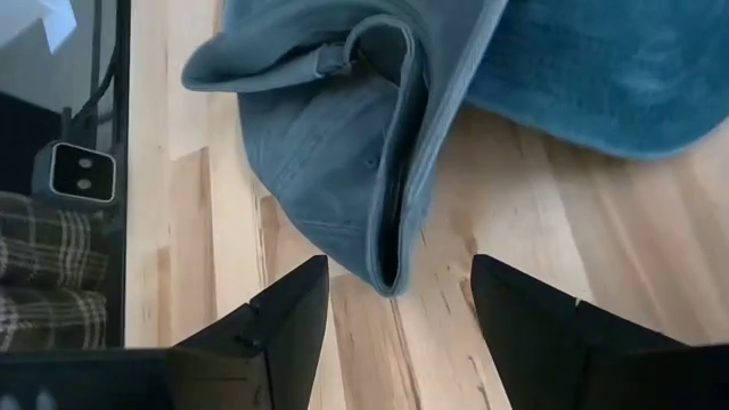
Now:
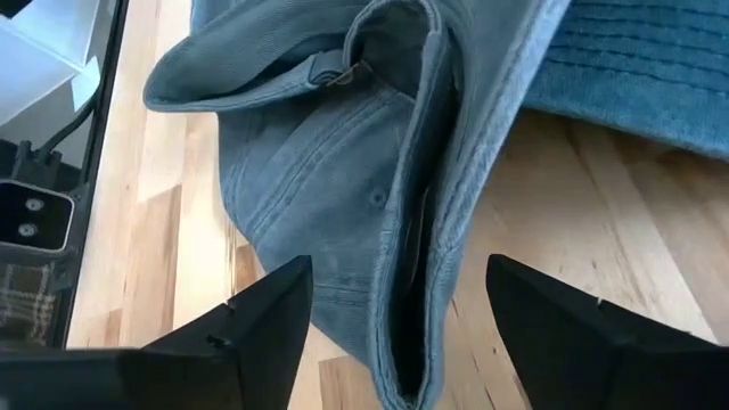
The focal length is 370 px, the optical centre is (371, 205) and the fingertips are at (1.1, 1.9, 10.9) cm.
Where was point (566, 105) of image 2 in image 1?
[493, 107]
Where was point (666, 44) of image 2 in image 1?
[558, 70]
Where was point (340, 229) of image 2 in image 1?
[342, 185]
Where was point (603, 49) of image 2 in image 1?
[519, 69]
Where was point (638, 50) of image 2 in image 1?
[540, 72]
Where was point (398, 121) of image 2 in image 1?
[386, 103]
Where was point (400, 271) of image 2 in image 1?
[385, 217]
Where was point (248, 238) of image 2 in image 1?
[272, 191]
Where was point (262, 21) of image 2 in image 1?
[280, 21]
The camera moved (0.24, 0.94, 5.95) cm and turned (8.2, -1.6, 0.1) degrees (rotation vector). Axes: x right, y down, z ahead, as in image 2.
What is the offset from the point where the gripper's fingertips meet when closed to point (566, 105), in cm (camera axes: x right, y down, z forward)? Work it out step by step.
In image 1: (493, 107)
Lens distortion: small
Without the rotation = (493, 107) rotated by (-8.2, 1.6, -0.1) degrees = (501, 161)
Disparity in x = 501 - 566 = -65 px
Pixels from centre = 501 - 371 = 130 px
Depth = (focal length · move right - pixels from centre · move ahead) / disparity = (370 · 0.24 - 130 · 5.95) / (-65) = (88.8 - 773.5) / (-65) = -684.7 / (-65) = 10.5 cm
Right of the camera = (x - centre x) · depth / focal length = (566 - 371) · 10.5 / 370 = 5.5 cm
Down from the camera = (y - centre y) · depth / focal length = (105 - 205) · 10.5 / 370 = -2.8 cm
Offset = (right, down, depth) - fingertips = (5.5, -2.8, 10.5) - (1.1, 1.9, 10.9) = (4.4, -4.7, -0.4) cm
Would closing now pinch that exact spot? no
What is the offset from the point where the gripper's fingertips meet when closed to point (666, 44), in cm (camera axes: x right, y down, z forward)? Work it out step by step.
In image 1: (558, 70)
Lens distortion: small
Without the rotation = (558, 70) rotated by (-8.2, 1.6, -0.1) degrees = (563, 126)
Disparity in x = 563 - 666 = -103 px
Pixels from centre = 563 - 371 = 192 px
Depth = (focal length · move right - pixels from centre · move ahead) / disparity = (370 · 0.24 - 192 · 5.95) / (-103) = (88.8 - 1142.4) / (-103) = -1053.6 / (-103) = 10.2 cm
Right of the camera ≈ 8.3 cm
Down from the camera ≈ -4.5 cm
Offset = (right, down, depth) - fingertips = (8.3, -4.5, 10.2) - (1.1, 1.9, 10.9) = (7.2, -6.4, -0.7) cm
Would closing now pinch that exact spot? no
